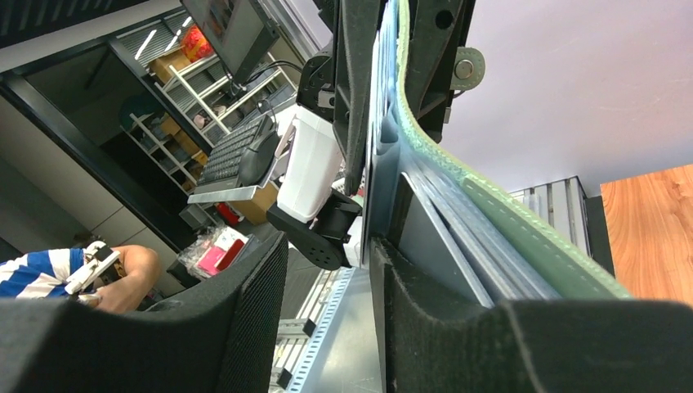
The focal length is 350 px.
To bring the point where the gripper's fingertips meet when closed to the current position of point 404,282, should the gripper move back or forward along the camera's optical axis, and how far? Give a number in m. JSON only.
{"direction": "back", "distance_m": 0.060}

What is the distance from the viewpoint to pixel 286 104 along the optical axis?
61.4cm

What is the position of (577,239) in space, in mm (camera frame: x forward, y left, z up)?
(522, -350, -67)

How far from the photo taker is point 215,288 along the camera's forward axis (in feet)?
0.28

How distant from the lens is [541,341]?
0.03 metres

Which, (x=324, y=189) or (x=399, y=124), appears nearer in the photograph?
(x=399, y=124)

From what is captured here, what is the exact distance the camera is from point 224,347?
69 millimetres

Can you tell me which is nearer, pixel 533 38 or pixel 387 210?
pixel 387 210

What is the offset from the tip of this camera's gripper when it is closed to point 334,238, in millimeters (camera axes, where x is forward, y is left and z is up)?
(305, 5, -37)

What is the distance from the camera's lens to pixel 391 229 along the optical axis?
124 millimetres

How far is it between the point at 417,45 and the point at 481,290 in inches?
4.51

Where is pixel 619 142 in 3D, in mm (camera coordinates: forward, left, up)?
(553, -440, 82)

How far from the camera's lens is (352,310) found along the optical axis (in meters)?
0.71

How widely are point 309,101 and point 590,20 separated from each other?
0.43m

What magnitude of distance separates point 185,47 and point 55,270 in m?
4.02

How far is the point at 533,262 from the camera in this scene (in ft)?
0.24

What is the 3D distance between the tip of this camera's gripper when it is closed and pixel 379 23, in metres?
0.10

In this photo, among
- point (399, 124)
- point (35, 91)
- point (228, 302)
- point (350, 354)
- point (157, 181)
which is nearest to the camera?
point (228, 302)

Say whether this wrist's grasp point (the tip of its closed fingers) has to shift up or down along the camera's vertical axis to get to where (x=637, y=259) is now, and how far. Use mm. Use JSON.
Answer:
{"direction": "down", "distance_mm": 64}

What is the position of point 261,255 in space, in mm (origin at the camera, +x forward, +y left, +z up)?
(112, 26, -19)

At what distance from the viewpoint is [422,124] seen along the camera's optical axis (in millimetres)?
195

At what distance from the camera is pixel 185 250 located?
12.656 ft

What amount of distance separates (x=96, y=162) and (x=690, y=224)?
443.4 cm

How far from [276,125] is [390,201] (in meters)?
0.52

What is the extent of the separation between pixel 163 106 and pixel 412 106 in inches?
182.49

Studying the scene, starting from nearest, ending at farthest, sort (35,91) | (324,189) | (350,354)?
(324,189) < (350,354) < (35,91)

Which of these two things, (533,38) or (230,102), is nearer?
(533,38)
